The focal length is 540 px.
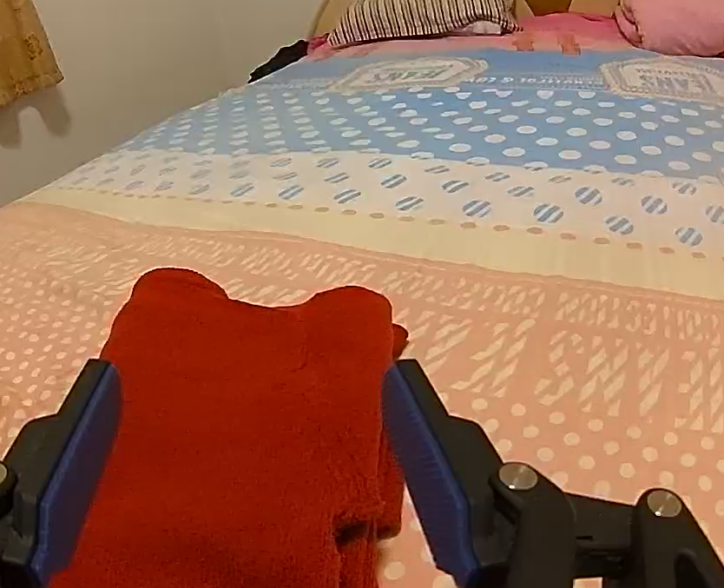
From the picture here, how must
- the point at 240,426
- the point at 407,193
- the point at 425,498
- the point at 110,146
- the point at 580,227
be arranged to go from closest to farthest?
the point at 425,498, the point at 240,426, the point at 580,227, the point at 407,193, the point at 110,146

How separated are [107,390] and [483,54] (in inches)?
50.16

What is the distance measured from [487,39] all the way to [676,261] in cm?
113.4

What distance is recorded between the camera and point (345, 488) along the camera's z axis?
21.2 cm

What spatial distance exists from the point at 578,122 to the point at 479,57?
52.2 centimetres

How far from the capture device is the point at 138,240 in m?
0.57

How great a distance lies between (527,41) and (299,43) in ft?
3.45

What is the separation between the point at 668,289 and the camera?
378 millimetres

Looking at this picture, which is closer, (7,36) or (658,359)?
(658,359)

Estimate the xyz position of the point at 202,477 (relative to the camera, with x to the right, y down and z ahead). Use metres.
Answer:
(-0.069, 0.085, 0.226)

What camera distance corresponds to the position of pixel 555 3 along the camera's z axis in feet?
4.95

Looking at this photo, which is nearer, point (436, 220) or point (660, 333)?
point (660, 333)

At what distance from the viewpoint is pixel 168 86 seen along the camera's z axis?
1946mm

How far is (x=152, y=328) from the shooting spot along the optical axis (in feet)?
1.11

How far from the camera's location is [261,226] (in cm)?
55.7

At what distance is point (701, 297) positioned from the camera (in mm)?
363

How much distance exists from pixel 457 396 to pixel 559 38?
1.23 metres

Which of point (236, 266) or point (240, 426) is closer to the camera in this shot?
point (240, 426)

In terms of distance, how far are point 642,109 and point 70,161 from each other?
68.17 inches

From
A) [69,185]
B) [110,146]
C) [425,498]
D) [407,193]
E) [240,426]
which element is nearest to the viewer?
[425,498]

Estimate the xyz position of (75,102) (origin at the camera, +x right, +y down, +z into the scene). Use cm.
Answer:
(-98.6, -66.7, 158.7)

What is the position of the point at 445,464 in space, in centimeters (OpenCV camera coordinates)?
(1.6, 3.0, 9.2)

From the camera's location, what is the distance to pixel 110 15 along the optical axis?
1615mm
